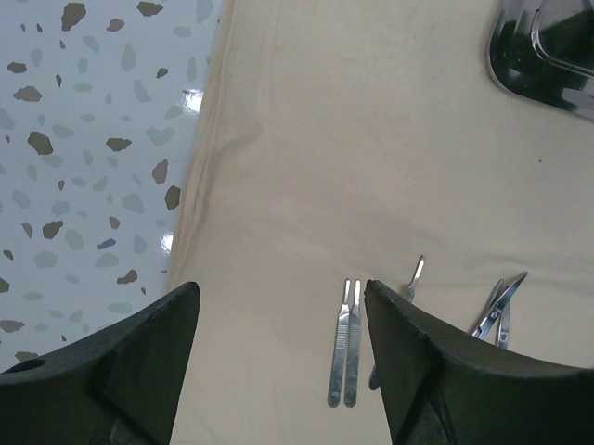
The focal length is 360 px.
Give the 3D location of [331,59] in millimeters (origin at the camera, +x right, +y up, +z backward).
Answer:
(23, 132, -286)

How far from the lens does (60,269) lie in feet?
1.006

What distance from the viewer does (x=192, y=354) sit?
1.065 ft

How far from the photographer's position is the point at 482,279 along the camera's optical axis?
32.2 cm

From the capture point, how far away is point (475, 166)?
305 mm

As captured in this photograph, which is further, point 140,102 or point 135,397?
point 140,102

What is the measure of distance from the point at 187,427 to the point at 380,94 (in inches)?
13.61

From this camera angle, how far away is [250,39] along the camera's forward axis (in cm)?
28.1

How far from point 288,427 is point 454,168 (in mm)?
282

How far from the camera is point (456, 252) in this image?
0.317 metres

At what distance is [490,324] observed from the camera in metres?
0.329

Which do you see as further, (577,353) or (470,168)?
(577,353)

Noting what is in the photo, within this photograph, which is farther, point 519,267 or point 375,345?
point 519,267

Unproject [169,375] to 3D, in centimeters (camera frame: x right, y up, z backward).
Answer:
(-4.2, -4.7, -11.2)

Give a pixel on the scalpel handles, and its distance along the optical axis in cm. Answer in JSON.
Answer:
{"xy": [342, 343], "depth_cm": 32.8}

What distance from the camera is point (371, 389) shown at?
33.7 centimetres

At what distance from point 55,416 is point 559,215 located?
37.2 cm

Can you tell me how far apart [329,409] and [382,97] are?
11.17 inches
